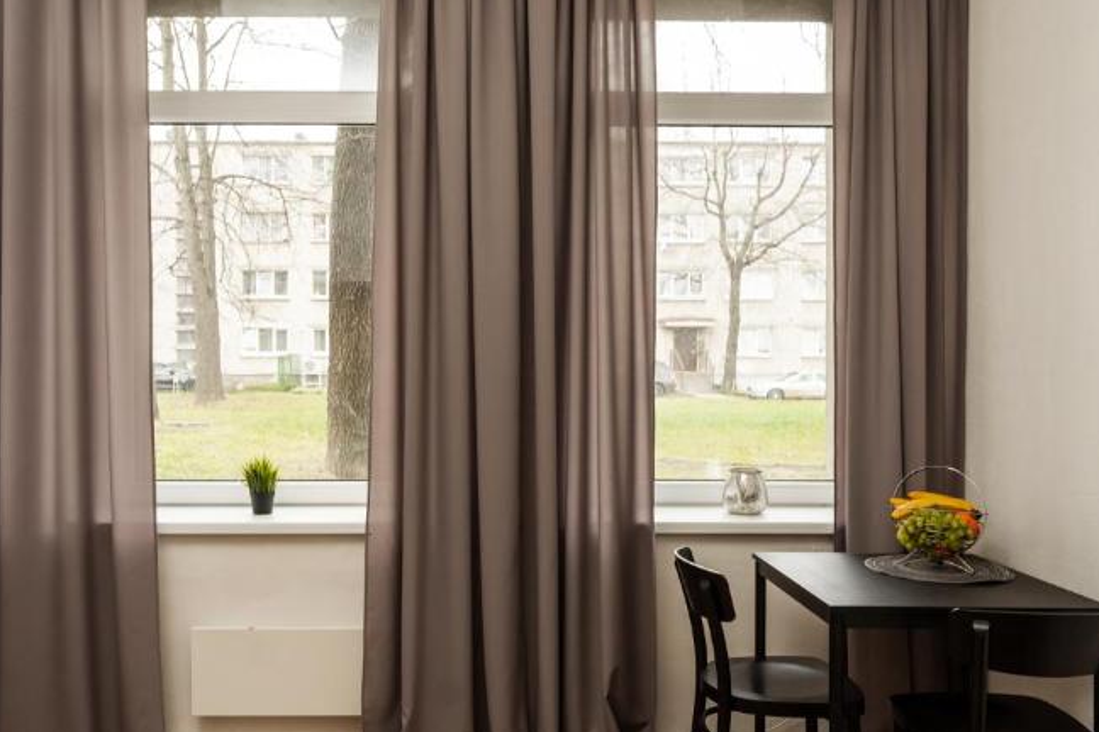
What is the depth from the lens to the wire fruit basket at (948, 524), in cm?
236.1
